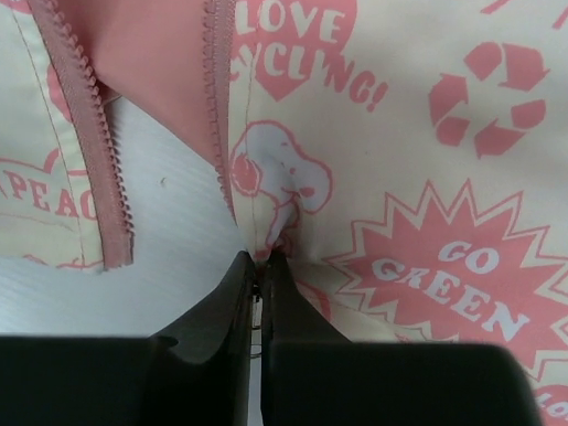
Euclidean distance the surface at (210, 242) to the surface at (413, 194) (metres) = 0.070
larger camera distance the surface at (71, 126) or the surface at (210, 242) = surface at (210, 242)
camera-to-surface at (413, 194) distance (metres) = 0.124
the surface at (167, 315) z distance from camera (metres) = 0.166
